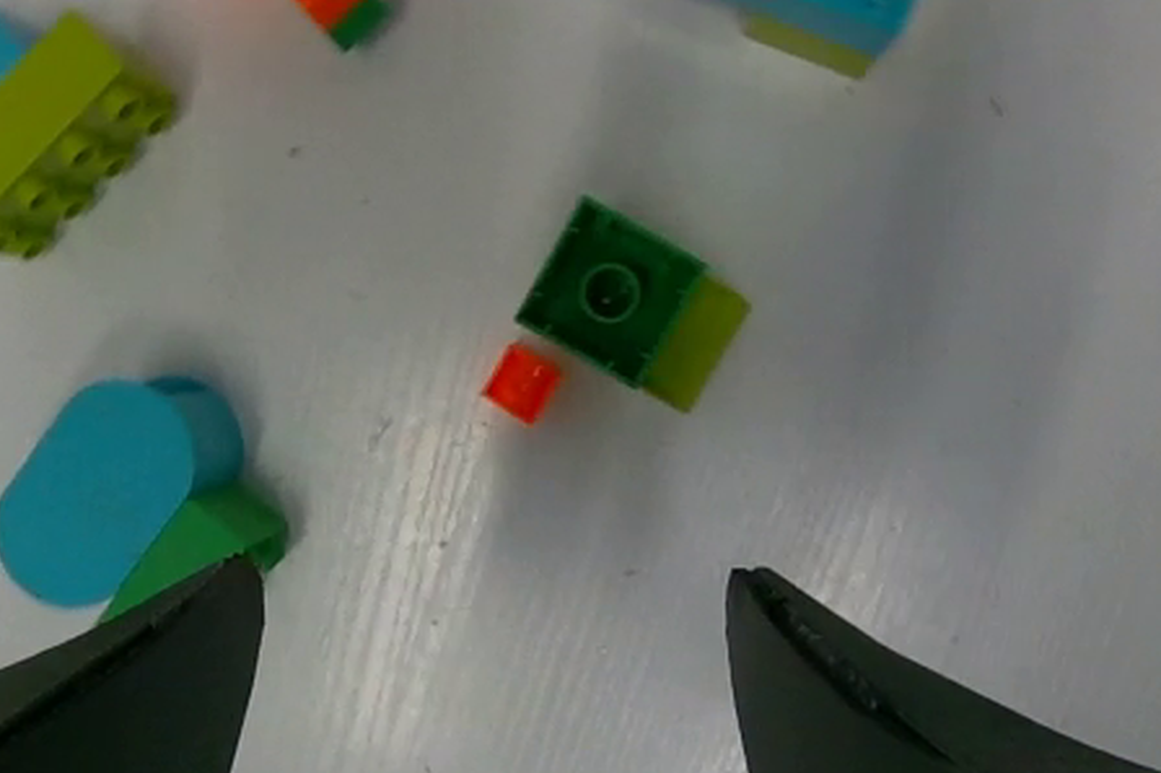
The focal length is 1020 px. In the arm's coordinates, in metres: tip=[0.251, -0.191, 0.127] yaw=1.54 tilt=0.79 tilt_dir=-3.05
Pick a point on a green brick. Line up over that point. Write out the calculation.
Green brick: at (612, 289)
Where the gripper would land: (569, 485)
Offset right in the image ≈ 0.012 m
Offset up in the image ≈ 0.049 m
Image right, in the arm's axes = (cos(yaw), sin(yaw)) = (cos(1.54), sin(1.54)) = (0.031, 1.000)
Image up, in the arm's axes = (-sin(yaw), cos(yaw)) = (-1.000, 0.031)
Move = offset right × image right + offset up × image up = 0.012 × (0.031, 1.000) + 0.049 × (-1.000, 0.031) = (-0.049, 0.014) m
New position = tip + move = (0.251, -0.191) + (-0.049, 0.014) = (0.202, -0.177) m
Length of the move = √((-0.049)² + 0.014²) = 0.051 m
Lined up already (within 0.02 m)? 0.051 ≥ 0.02, so no
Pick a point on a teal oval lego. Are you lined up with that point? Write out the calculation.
Teal oval lego: at (133, 447)
Where the gripper would land: (569, 485)
Offset right in the image ≈ -0.104 m
Offset up in the image ≈ 0.012 m
Image right, in the arm's axes = (cos(yaw), sin(yaw)) = (cos(1.54), sin(1.54)) = (0.031, 1.000)
Image up, in the arm's axes = (-sin(yaw), cos(yaw)) = (-1.000, 0.031)
Move = offset right × image right + offset up × image up = -0.104 × (0.031, 1.000) + 0.012 × (-1.000, 0.031) = (-0.015, -0.104) m
New position = tip + move = (0.251, -0.191) + (-0.015, -0.104) = (0.236, -0.295) m
Length of the move = √((-0.015)² + (-0.104)²) = 0.105 m
Lined up (within 0.02 m)? 0.105 ≥ 0.02, so no
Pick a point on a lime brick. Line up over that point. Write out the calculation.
Lime brick: at (708, 322)
Where the gripper would land: (569, 485)
Offset right in the image ≈ 0.036 m
Offset up in the image ≈ 0.043 m
Image right, in the arm's axes = (cos(yaw), sin(yaw)) = (cos(1.54), sin(1.54)) = (0.031, 1.000)
Image up, in the arm's axes = (-sin(yaw), cos(yaw)) = (-1.000, 0.031)
Move = offset right × image right + offset up × image up = 0.036 × (0.031, 1.000) + 0.043 × (-1.000, 0.031) = (-0.042, 0.037) m
New position = tip + move = (0.251, -0.191) + (-0.042, 0.037) = (0.209, -0.154) m
Length of the move = √((-0.042)² + 0.037²) = 0.056 m
Lined up already (within 0.02 m)? 0.056 ≥ 0.02, so no
